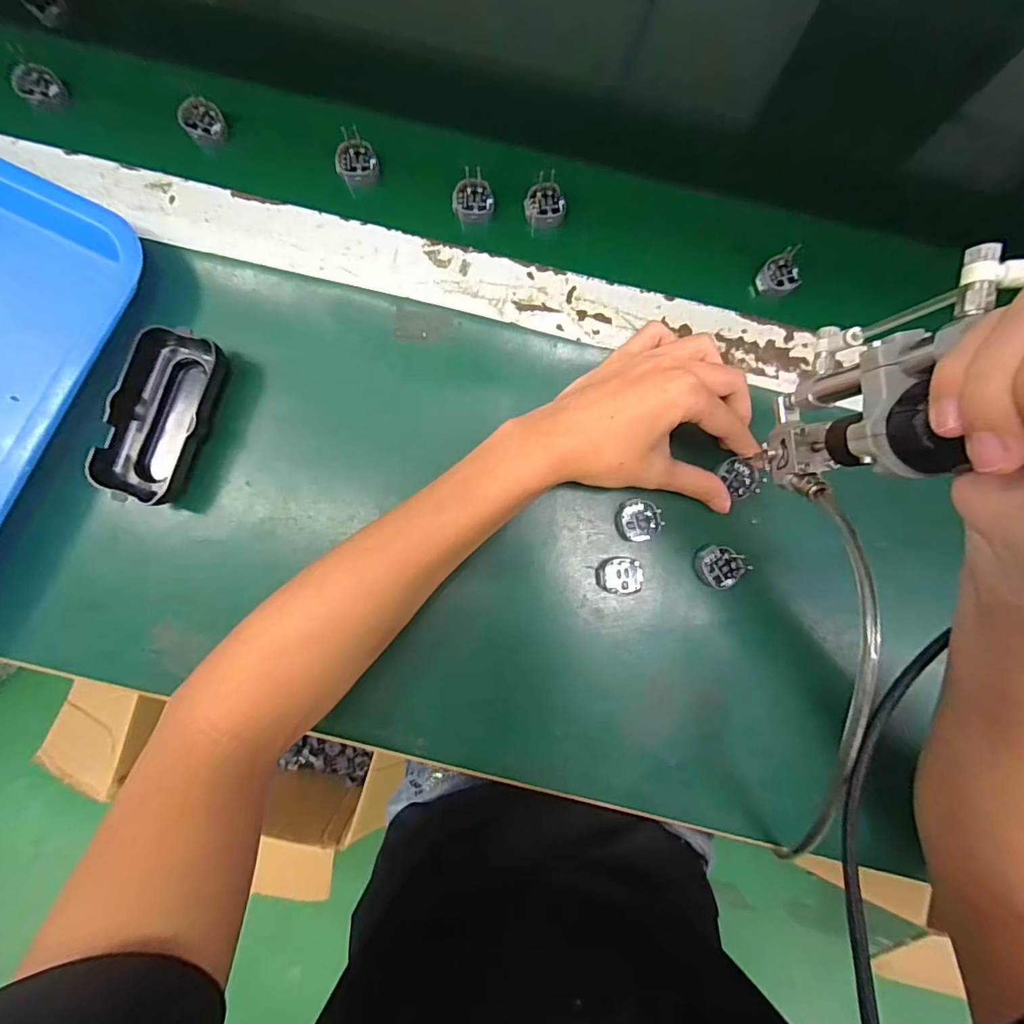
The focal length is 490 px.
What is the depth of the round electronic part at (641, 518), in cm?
32.3
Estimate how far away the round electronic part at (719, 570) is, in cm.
32.4
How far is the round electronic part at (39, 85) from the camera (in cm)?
34.8
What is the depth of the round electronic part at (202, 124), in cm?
34.9
